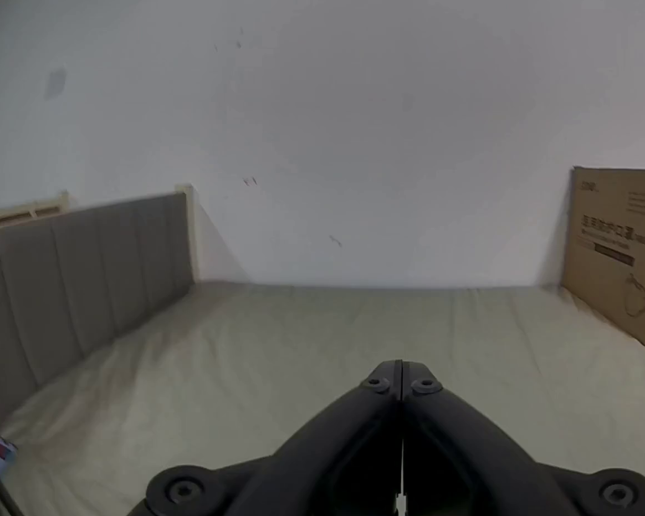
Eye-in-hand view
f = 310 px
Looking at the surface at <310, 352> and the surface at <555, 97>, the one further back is the surface at <555, 97>.
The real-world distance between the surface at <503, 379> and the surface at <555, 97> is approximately 108.1 cm.
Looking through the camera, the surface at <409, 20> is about 91.9 cm away.
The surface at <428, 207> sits 109.5 cm from the camera.
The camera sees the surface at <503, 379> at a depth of 57.0 cm.
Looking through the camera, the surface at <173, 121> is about 118.8 cm away.
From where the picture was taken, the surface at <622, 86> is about 77.3 cm away.
